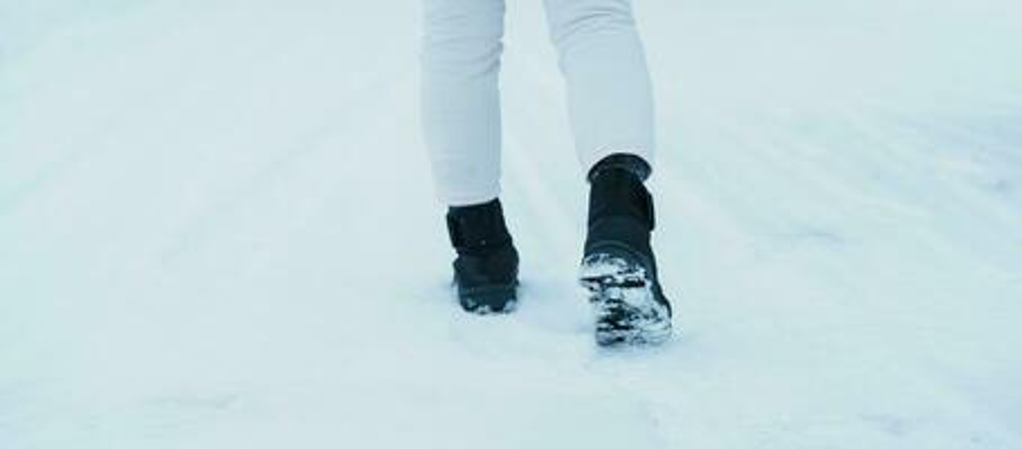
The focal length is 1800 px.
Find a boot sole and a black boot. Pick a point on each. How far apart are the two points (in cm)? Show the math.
Boot sole: pixel (625, 301), depth ≈ 276.6 cm
Black boot: pixel (623, 257), depth ≈ 273.5 cm
Offset across the image ≈ 7.0 cm
Depth offset = 276.6 - 273.5 = 3.1 cm
Straight-line distance = √(offset across the image² + depth offset²) = √(7.0² + 3.1²) = 7.7 cm
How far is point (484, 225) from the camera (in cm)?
306.7
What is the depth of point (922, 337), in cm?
285.5
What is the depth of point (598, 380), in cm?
271.8
